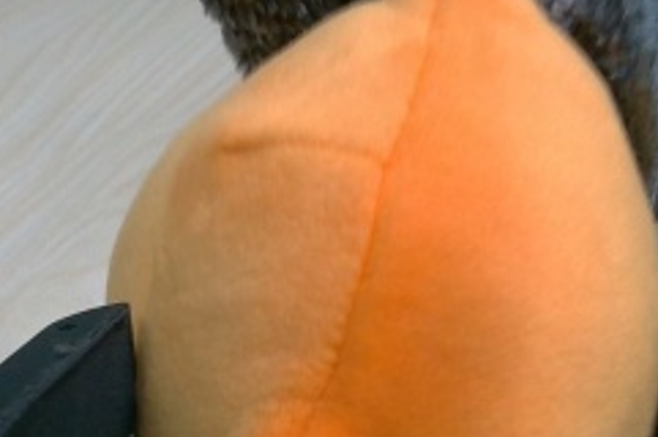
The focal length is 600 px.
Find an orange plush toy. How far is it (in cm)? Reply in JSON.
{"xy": [391, 304], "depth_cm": 6.9}
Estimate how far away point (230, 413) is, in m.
0.075
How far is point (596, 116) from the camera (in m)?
0.079
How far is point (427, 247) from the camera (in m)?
0.069
